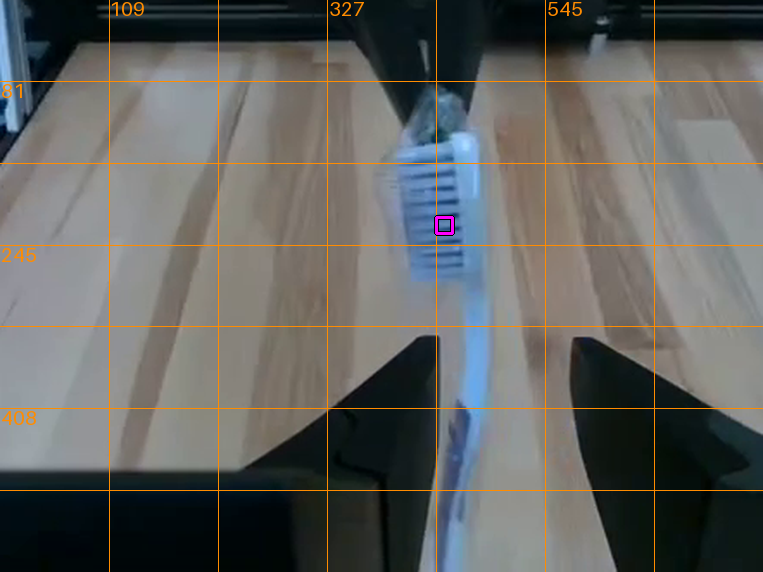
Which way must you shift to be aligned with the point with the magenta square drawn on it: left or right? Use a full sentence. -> For alignment with the point with the magenta square drawn on it, the direction of travel is left.
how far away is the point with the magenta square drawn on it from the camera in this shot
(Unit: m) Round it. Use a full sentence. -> The camera's distance to the point with the magenta square drawn on it comes out to 0.10 metres.
